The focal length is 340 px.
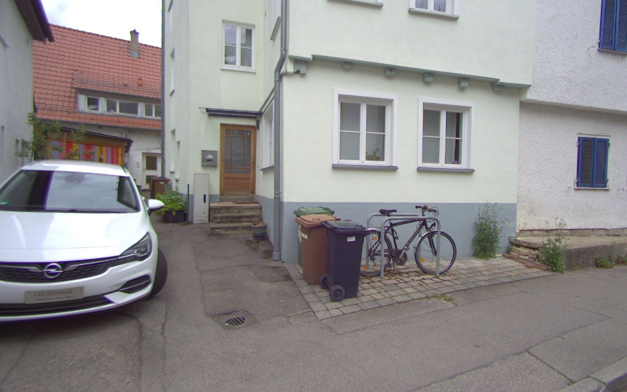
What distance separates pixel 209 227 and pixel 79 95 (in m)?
14.9

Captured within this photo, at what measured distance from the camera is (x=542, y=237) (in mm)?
6789

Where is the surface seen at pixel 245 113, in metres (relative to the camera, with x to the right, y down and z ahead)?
(-1.78, -2.06, 8.83)

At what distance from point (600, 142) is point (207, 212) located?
9.05 metres

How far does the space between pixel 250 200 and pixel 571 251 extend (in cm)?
691

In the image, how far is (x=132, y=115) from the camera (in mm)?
18169

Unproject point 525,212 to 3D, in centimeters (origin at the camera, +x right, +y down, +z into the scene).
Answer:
(446, 32, 701)

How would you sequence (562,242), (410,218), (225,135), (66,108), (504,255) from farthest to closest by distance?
(66,108)
(225,135)
(504,255)
(562,242)
(410,218)

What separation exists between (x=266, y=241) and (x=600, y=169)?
24.7ft

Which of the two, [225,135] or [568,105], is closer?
[568,105]

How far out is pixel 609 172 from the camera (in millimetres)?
7581

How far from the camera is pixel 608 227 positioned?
24.9ft

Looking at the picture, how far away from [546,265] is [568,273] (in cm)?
35

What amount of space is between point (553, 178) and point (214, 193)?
25.9ft

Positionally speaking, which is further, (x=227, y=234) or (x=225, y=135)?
(x=225, y=135)

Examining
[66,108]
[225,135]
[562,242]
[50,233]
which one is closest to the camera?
[50,233]

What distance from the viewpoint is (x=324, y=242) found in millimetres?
4455

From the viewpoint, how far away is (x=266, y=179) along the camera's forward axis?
23.0ft

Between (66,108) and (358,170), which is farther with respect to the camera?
(66,108)

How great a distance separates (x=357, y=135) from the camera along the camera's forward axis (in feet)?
19.7

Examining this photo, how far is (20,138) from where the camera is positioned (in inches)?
311

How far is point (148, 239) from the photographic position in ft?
12.9

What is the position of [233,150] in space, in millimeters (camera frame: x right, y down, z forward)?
(-2486, -1353, 10621)
